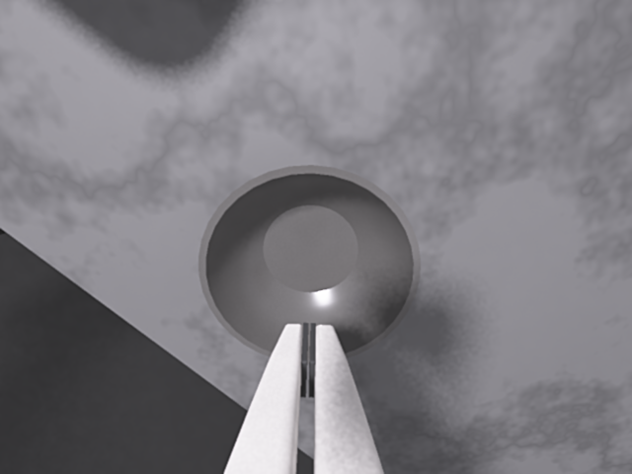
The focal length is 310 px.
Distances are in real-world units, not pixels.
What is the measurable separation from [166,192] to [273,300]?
75 mm

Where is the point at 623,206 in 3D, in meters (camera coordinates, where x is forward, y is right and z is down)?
(0.151, 0.152, -0.015)

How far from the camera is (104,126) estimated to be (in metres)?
0.138

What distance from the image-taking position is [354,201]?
5.40 inches

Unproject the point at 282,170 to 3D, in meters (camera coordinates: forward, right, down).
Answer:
(0.114, -0.012, -0.025)

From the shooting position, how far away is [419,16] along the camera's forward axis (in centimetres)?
12.3

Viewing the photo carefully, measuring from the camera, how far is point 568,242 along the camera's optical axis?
0.518 feet

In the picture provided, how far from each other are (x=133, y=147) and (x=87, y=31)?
0.153ft

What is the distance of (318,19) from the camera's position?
0.404 feet

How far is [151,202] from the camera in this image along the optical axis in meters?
0.150

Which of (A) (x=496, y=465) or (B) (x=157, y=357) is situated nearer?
(A) (x=496, y=465)

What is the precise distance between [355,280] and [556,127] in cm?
11.6

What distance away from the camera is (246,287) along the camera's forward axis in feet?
0.497

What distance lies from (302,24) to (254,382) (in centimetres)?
19.3

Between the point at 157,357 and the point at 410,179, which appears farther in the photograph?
the point at 157,357

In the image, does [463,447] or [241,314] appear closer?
[241,314]

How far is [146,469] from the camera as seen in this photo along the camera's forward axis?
0.428 meters
